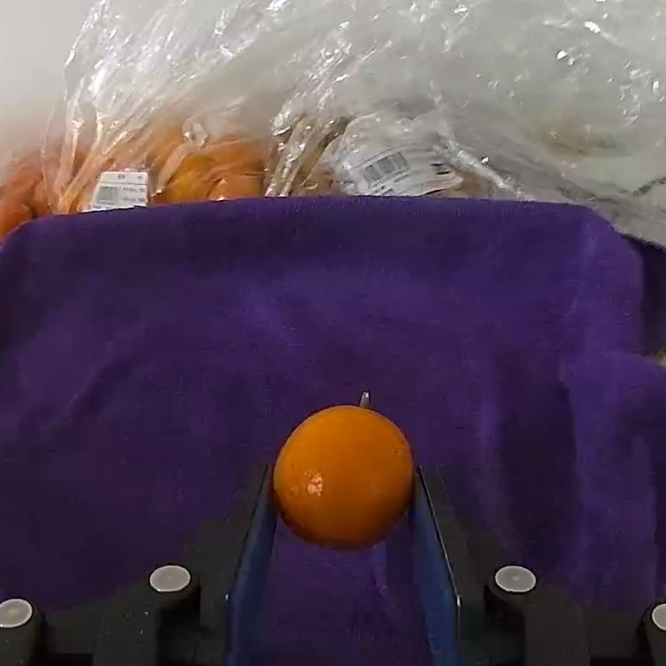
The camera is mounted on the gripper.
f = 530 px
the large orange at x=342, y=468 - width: 2.8 cm
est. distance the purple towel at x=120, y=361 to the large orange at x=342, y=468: 16.6 cm
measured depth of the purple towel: 23.0 cm
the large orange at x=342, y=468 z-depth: 10.2 cm
